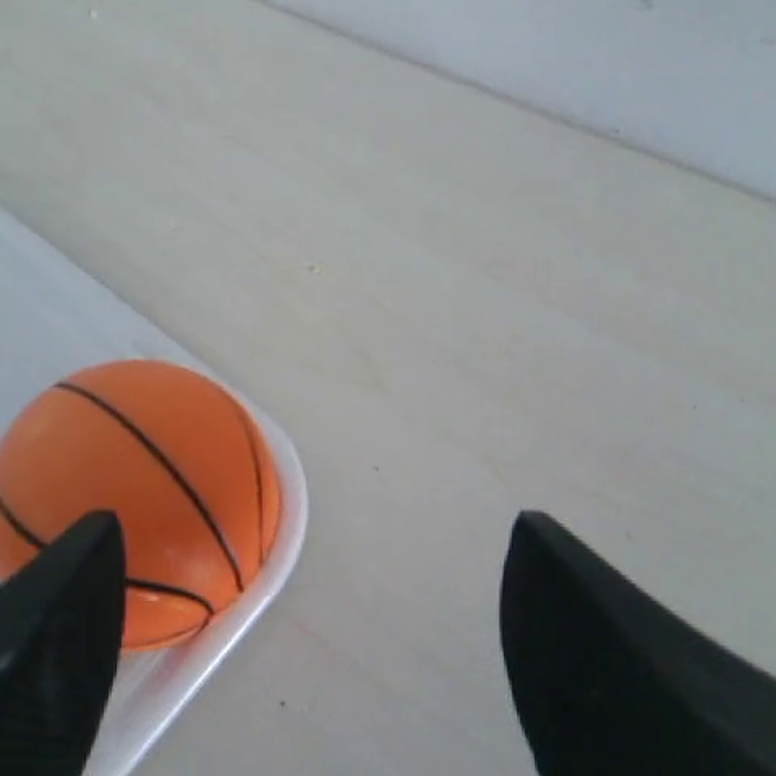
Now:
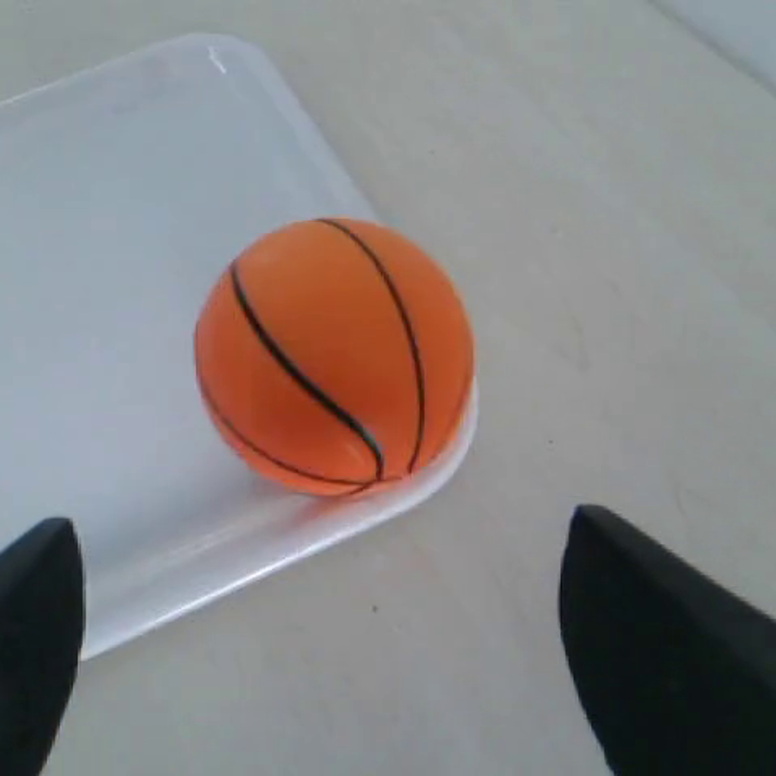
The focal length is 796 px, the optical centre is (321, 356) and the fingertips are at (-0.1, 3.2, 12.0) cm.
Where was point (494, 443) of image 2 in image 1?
[330, 488]
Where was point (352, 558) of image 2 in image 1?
[244, 664]
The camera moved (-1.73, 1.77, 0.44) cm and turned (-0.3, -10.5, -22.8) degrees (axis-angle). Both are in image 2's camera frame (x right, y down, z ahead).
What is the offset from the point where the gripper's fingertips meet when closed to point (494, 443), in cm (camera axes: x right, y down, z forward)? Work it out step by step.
In image 1: (330, 488)
Lens distortion: small
With the camera's turn undone = (330, 488) rotated by (0.3, 10.5, 22.8) degrees = (422, 507)
Disparity in x = 422 − 494 = -72 px
Pixels from centre = 422 − 321 = 101 px
Depth = (focal length × move right − pixels from centre × move ahead) / disparity = (796 × (-1.73) − 101 × 0.44) / (-72) = (-1377.08 − 44.44) / (-72) = -1421.52 / (-72) = 19.7 cm
Right of the camera = (x − centre x) × depth / focal length = (494 − 321) × 19.7 / 796 = 4.3 cm
Down from the camera = (y − centre y) × depth / focal length = (443 − 356) × 19.7 / 796 = 2.2 cm
Offset = (right, down, depth) − fingertips = (4.3, 2.2, 19.7) − (-0.1, 3.2, 12.0) = (4.4, -1.0, 7.7) cm
Would closing now pinch that exact spot? no
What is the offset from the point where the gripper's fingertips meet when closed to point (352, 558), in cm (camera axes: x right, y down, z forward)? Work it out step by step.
In image 1: (244, 664)
Lens distortion: small
With the camera's turn undone = (244, 664) rotated by (0.3, 10.5, 22.8) degrees = (276, 630)
Disparity in x = 276 − 352 = -76 px
Pixels from centre = 276 − 321 = -45 px
Depth = (focal length × move right − pixels from centre × move ahead) / disparity = (796 × (-1.73) − (-45) × 0.44) / (-76) = (-1377.08 − (-19.8)) / (-76) = -1357.28 / (-76) = 17.9 cm
Right of the camera = (x − centre x) × depth / focal length = (352 − 321) × 17.9 / 796 = 0.7 cm
Down from the camera = (y − centre y) × depth / focal length = (558 − 356) × 17.9 / 796 = 4.5 cm
Offset = (right, down, depth) − fingertips = (0.7, 4.5, 17.9) − (-0.1, 3.2, 12.0) = (0.8, 1.3, 5.9) cm
Would closing now pinch that exact spot? no
